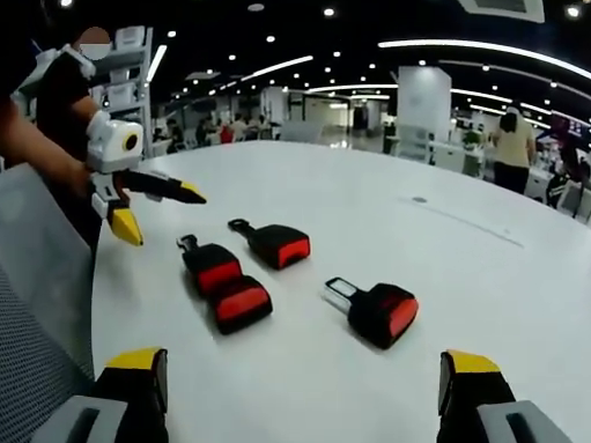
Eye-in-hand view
**quick q: the surface at <249, 345> under 3 in from the cam? Answer yes or no.**
No

**Depth-wise, the surface at <355, 194> or the surface at <201, 268>: which comes first?**
The surface at <201, 268>

**how far away is the surface at <421, 115> from the surface at <398, 389>
Use inches.**
Approximately 191.3 in

**Now find how far the surface at <355, 194> is from the surface at <404, 72>. Use inches.**
Approximately 188.4 in

**Work out which of the surface at <421, 115> and the surface at <398, 389> is closer to the camera.**
The surface at <398, 389>

